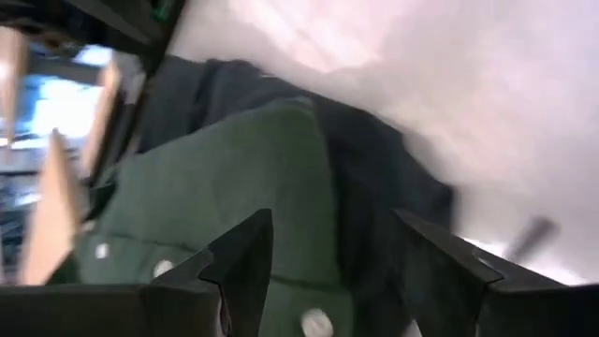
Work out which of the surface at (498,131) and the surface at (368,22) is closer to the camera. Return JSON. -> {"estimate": "surface at (498,131)"}
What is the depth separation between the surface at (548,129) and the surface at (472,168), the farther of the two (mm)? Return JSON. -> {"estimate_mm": 22}
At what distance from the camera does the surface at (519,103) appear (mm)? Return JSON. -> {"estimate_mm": 142}
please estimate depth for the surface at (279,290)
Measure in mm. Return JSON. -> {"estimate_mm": 155}
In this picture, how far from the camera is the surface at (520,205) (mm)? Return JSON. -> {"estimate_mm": 142}
